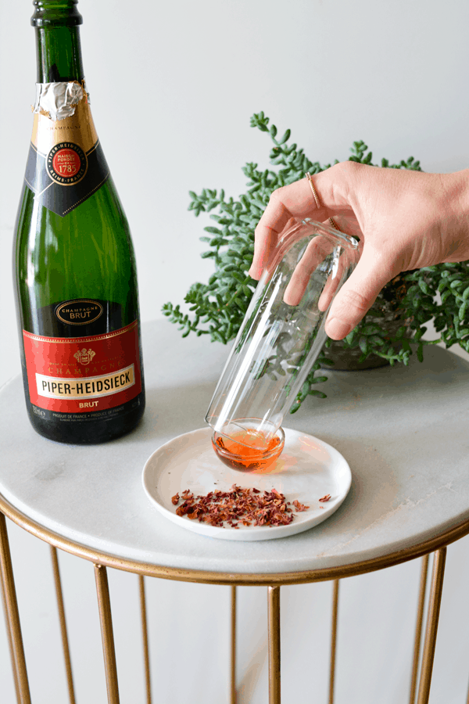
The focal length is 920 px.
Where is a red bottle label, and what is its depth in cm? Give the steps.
Position in the image: (84, 371)
Edges: (27, 375), (138, 366)
Size in the image = sqrt((138 - 27)^2 + (375 - 366)^2) = 111 px
Real size: about 7.9 cm
Depth = focal length * real size / size in the image = 920 * 7.9 / 111 = 65.5 cm
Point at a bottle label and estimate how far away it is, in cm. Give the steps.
Position in the image: (65, 153)
Edges: (63, 84), (65, 214)
Size in the image = sqrt((65 - 63)^2 + (214 - 84)^2) = 130 px
Real size: about 9.2 cm
Depth = focal length * real size / size in the image = 920 * 9.2 / 130 = 65.1 cm
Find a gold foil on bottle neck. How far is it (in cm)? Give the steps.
Position in the image: (66, 129)
Edges: (31, 138), (93, 122)
Size in the image = sqrt((93 - 31)^2 + (138 - 122)^2) = 64 px
Real size: about 4.5 cm
Depth = focal length * real size / size in the image = 920 * 4.5 / 64 = 64.7 cm
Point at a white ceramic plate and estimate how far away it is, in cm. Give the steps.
Position in the image: (286, 476)
Edges: (142, 478), (350, 483)
Size in the image = sqrt((350 - 142)^2 + (483 - 478)^2) = 208 px
Real size: about 14.5 cm
Depth = focal length * real size / size in the image = 920 * 14.5 / 208 = 64.1 cm
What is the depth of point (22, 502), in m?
0.606
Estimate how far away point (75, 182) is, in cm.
65.1
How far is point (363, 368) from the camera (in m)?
0.814
